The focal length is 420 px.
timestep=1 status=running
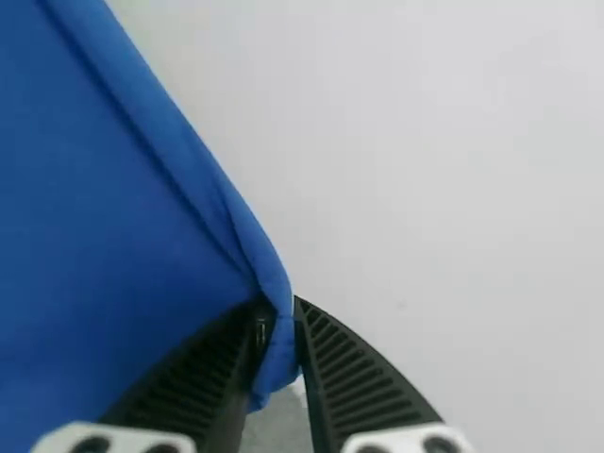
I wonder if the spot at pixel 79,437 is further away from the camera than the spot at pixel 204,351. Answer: no
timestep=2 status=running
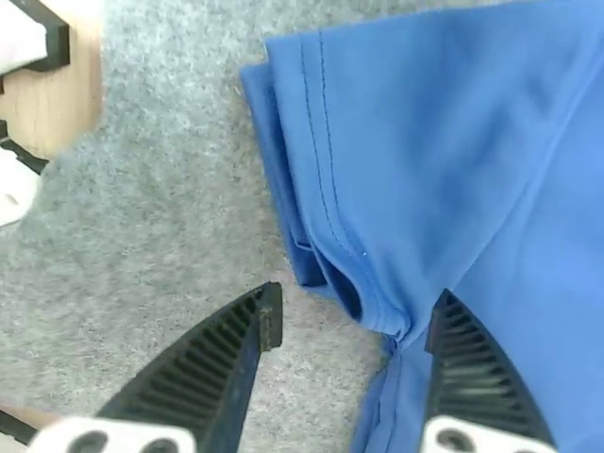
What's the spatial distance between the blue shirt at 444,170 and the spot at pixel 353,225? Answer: approx. 3.6 cm
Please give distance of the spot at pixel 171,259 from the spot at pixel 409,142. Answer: approx. 10.7 cm
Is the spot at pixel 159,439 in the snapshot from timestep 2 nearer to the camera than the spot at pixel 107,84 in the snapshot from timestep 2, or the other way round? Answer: the spot at pixel 159,439 in the snapshot from timestep 2
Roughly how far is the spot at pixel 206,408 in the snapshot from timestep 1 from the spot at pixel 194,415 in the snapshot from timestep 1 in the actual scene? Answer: approx. 0.3 cm
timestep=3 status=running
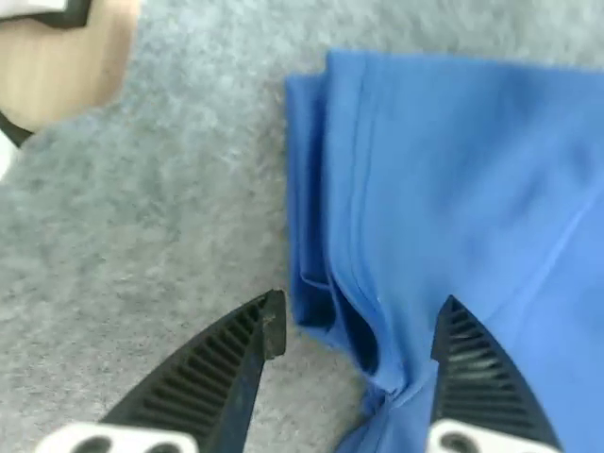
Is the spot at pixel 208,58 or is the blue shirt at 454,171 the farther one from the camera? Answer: the blue shirt at 454,171
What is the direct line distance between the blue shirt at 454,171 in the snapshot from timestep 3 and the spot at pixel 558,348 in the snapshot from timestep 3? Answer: approx. 9.6 cm
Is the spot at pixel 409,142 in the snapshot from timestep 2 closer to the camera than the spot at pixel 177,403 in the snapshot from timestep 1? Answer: no
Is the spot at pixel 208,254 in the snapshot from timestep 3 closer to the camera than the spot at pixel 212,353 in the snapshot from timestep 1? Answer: no
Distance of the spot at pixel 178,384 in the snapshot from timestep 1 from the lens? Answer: approx. 9.0 cm
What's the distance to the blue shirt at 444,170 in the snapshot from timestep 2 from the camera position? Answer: approx. 14.6 cm
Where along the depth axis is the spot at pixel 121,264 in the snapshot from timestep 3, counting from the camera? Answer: approx. 15.2 cm
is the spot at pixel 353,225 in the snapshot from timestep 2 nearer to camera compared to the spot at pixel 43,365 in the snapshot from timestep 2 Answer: yes
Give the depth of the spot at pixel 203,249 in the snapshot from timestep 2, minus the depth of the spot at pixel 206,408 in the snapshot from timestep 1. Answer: 9.4 cm
